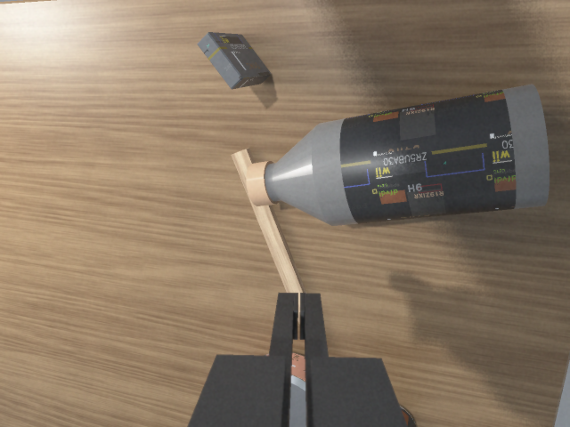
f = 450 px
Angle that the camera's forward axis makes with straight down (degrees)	27
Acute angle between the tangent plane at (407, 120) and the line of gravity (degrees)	32
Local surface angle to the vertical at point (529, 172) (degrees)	80
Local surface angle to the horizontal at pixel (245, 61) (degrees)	90
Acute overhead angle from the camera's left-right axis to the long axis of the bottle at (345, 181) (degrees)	13
